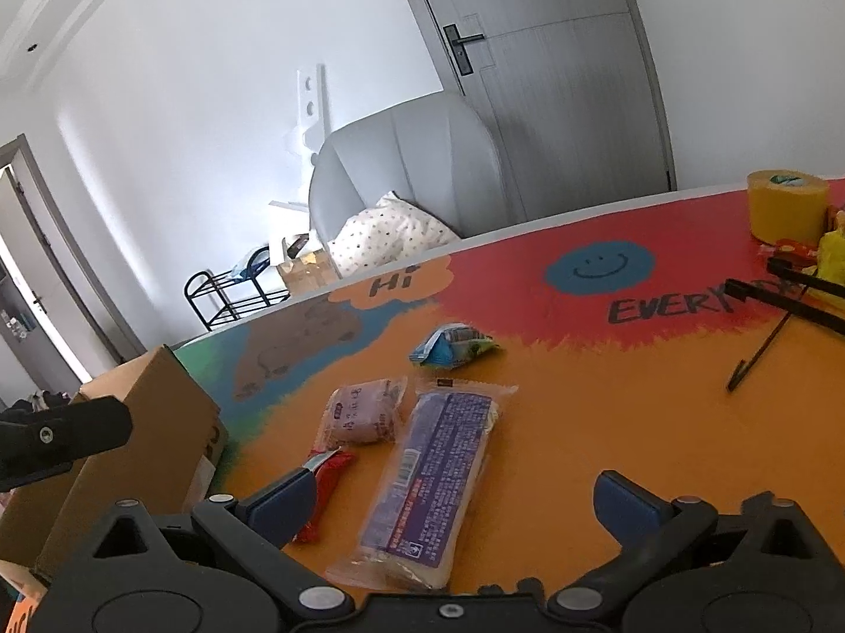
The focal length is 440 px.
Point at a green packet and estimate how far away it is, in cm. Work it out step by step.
Location: (457, 344)
Edge pixels: (415, 363), (479, 332)
Apparent size = sqrt((479 - 415)^2 + (363 - 332)^2) = 71 px
Actual size ≈ 4.9 cm
Distance from the camera = focal length * actual size / apparent size = 440 * 4.9 / 71 = 30.4 cm
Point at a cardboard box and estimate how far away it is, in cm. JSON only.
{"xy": [94, 487], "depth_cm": 18.8}
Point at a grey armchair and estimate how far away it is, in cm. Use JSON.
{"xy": [427, 151], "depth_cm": 92.1}
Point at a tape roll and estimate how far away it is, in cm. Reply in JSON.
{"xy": [790, 203], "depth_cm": 25.3}
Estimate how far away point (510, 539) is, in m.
0.193
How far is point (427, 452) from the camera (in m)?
0.218
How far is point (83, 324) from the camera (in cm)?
223.5
